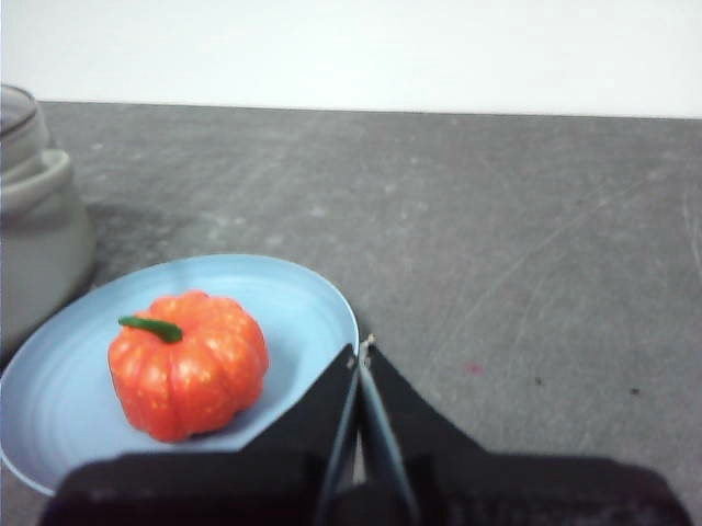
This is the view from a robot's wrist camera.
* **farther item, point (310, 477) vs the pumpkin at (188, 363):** The pumpkin at (188, 363).
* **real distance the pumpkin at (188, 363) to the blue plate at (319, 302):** 116mm.
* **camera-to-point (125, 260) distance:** 418mm.
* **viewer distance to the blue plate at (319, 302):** 340mm.
